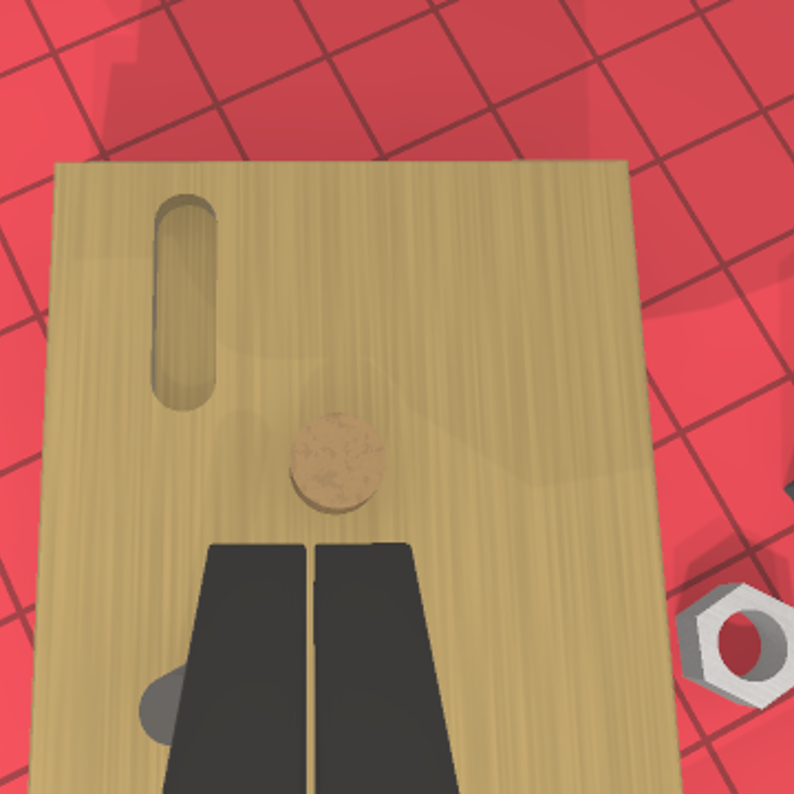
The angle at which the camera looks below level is 76°.
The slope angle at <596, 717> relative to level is 0°.
